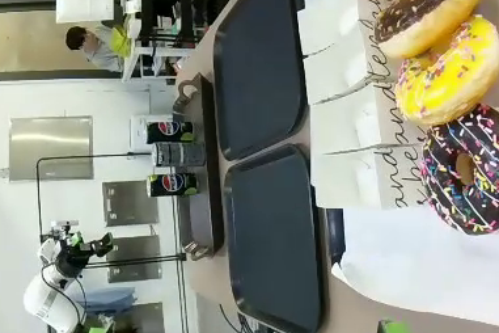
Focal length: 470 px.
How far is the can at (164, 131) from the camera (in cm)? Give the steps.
Actual size ≈ 10.7 cm
Endpoints: (146, 133), (192, 130)
Size in the image = √((192 - 146)² + (133 - 130)²) = 46 px
Distance from the camera = focal length · actual size / size in the image = 470 · 10.7 / 46 = 109.3 cm
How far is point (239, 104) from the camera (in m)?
0.820
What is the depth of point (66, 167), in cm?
381.7
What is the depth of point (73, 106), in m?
3.859
